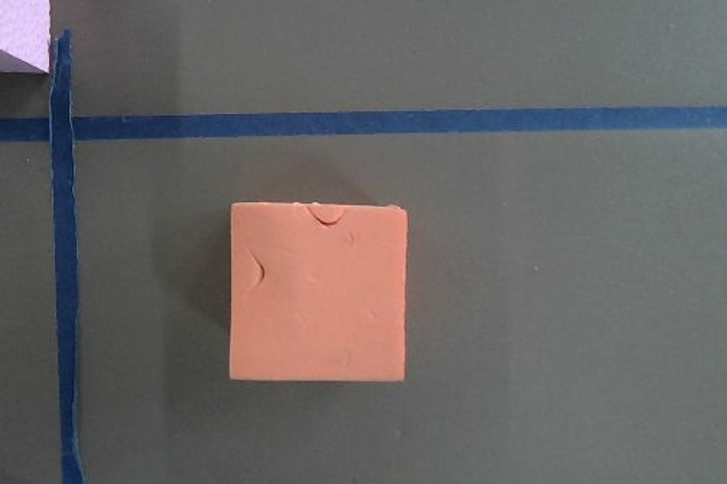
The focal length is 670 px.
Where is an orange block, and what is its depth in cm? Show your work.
Position in the image: (317, 266)
Edge pixels: (317, 378), (319, 204)
Size in pixels = √((319 − 317)² + (378 − 204)²) = 174 px
Physical size ≈ 6.0 cm
Depth = focal length × physical size / size in pixels = 670 × 6.0 / 174 = 23.1 cm
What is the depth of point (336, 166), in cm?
28.8
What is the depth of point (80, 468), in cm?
28.1
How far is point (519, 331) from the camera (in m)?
0.29
